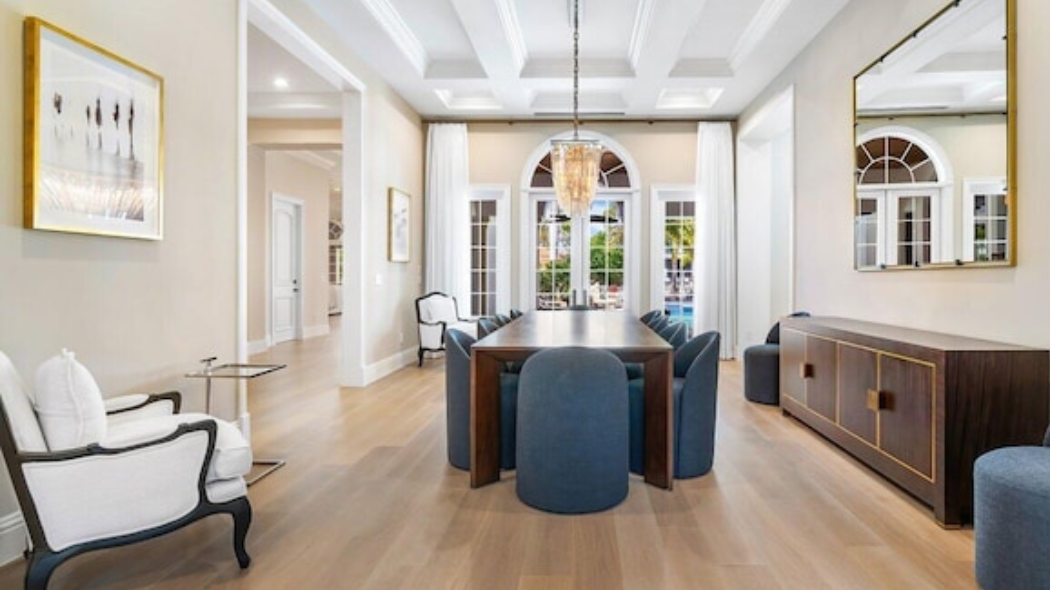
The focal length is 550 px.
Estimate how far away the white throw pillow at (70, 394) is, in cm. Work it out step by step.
Edge pixels: (65, 349), (65, 450)
Actual size: about 32.3 cm
Size in pixels = 450 - 349 = 101 px
Distance from the camera = focal length * actual size / size in pixels = 550 * 32.3 / 101 = 175.9 cm
